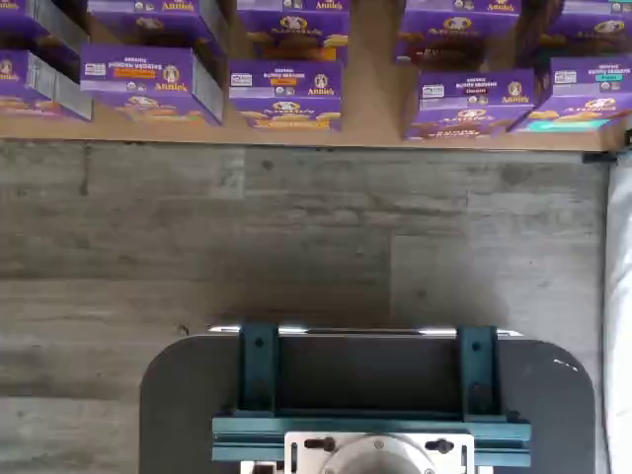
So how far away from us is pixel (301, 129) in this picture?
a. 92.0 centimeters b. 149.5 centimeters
a
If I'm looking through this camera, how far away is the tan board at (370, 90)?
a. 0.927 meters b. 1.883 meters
a
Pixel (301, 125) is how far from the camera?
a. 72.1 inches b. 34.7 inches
b
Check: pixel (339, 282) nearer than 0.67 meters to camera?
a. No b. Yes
a
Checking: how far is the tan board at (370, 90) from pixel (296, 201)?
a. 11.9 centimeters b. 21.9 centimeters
b
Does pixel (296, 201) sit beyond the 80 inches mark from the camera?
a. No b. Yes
a
